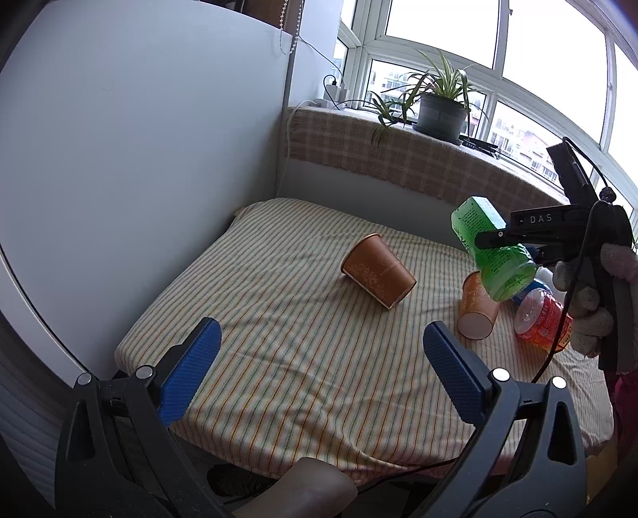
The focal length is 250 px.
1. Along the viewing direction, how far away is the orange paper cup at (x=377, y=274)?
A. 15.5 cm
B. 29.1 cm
B.
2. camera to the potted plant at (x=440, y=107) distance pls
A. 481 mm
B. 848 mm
A.
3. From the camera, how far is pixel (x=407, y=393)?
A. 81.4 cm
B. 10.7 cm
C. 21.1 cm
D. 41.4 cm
C.
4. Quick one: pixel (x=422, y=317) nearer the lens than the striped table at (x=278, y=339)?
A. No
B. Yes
A.
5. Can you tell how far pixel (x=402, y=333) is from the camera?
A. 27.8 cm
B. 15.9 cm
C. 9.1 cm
A.
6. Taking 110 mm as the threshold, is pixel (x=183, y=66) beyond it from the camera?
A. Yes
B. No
A.
